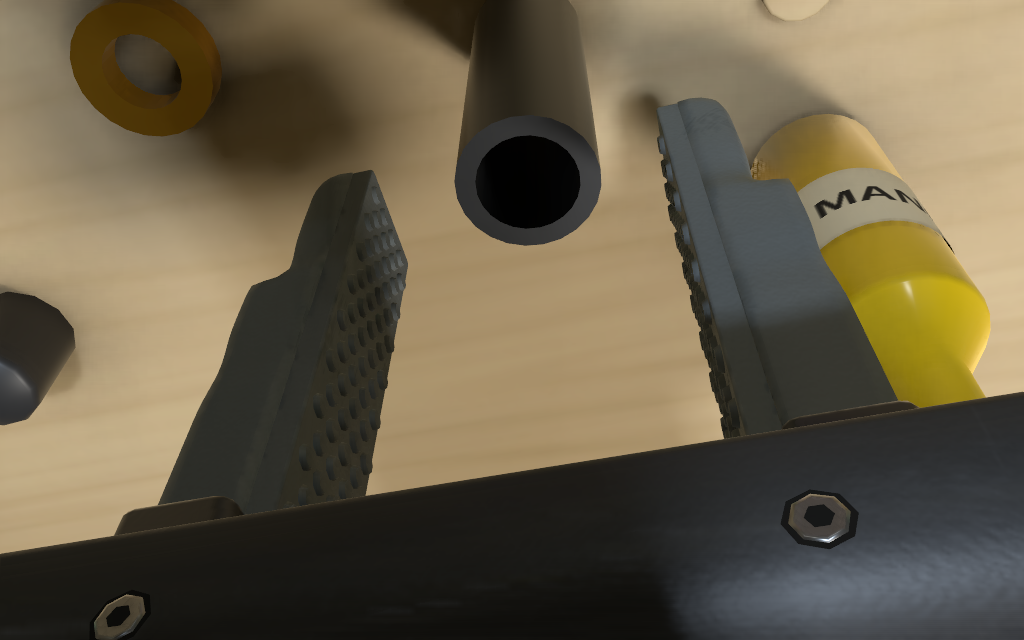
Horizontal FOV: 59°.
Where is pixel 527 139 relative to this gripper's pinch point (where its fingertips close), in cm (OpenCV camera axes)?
(0.1, -1.5, 3.5)

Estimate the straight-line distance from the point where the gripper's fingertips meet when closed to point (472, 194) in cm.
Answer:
0.9

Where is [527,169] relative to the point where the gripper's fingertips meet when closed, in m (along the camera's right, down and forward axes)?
(0.001, -0.007, 0.024)

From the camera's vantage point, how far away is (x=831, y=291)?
96mm

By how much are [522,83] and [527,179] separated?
0.022m

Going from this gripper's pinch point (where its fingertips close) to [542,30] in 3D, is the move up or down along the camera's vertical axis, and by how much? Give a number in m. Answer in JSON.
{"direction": "up", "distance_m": 0.035}

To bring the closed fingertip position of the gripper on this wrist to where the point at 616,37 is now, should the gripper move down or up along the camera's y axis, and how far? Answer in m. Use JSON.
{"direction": "up", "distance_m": 0.044}

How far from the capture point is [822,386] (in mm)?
85

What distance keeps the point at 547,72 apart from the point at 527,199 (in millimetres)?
23

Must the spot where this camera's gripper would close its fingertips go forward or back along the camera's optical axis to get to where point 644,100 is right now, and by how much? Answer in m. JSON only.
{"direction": "forward", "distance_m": 0.066}

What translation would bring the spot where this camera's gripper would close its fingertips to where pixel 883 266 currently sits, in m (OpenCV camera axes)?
(0.067, 0.012, 0.016)

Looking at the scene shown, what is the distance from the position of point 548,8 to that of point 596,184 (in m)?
0.056

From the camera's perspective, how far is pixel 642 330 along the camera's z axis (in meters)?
0.260

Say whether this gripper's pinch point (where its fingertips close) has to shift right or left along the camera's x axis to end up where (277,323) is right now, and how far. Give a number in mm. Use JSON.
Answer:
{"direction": "left", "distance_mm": 32}

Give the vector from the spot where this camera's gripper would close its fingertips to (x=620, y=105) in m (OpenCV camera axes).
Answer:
(0.024, -0.030, 0.067)

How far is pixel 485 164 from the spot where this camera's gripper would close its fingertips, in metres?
0.019

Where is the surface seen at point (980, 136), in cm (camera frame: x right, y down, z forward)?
(11.6, -4.5, 22.2)

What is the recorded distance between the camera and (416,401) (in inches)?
10.96

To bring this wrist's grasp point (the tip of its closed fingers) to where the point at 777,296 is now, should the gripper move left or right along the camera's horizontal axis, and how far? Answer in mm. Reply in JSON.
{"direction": "right", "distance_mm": 26}

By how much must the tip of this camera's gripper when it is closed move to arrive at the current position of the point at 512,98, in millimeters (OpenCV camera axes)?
(-2, -15, 0)
